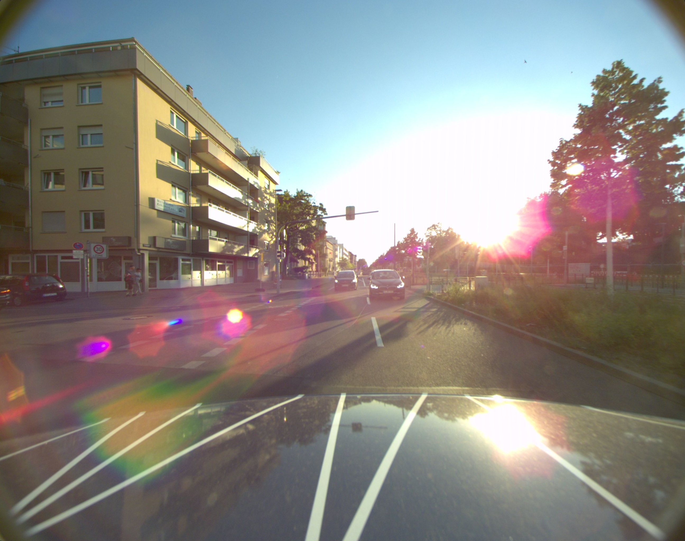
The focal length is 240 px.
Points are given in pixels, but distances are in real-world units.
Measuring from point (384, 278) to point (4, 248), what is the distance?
25.2 m

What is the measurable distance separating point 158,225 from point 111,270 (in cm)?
433

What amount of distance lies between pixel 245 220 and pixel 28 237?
1497cm

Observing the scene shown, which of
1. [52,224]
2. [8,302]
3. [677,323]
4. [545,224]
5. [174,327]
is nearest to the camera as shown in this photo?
[677,323]

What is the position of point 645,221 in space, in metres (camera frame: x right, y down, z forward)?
(39.71, -6.82, 31.68)

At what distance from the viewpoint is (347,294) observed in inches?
658

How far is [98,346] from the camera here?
555 cm

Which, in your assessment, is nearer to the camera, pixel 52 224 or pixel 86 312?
pixel 86 312

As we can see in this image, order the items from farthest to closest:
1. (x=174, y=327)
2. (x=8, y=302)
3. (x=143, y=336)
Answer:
(x=8, y=302), (x=174, y=327), (x=143, y=336)

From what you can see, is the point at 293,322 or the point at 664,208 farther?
the point at 664,208

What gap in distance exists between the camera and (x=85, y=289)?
52.9 feet

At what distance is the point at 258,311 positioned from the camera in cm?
1040

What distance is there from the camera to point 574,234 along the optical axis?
5407cm

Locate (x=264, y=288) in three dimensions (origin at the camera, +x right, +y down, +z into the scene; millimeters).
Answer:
(-7055, 1368, 21522)

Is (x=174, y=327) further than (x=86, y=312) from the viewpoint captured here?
No

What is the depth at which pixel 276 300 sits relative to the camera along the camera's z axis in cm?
1428

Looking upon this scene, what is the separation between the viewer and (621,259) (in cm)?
5473

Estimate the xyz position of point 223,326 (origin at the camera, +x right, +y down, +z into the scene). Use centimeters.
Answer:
(-375, 164, 747)

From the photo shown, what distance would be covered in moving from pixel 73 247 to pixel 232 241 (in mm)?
13323

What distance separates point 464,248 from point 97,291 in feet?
161

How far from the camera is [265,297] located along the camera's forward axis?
15590mm

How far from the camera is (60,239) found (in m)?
16.0

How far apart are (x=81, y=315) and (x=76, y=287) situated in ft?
32.2
